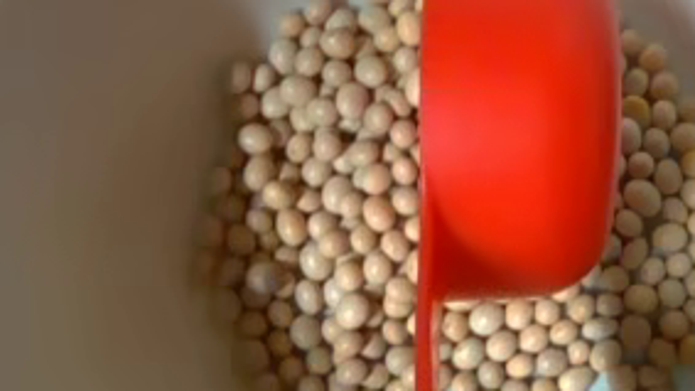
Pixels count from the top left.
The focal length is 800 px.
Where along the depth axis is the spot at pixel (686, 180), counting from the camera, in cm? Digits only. 17.1
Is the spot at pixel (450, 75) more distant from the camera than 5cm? Yes
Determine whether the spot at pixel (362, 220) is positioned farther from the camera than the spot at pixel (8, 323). Yes
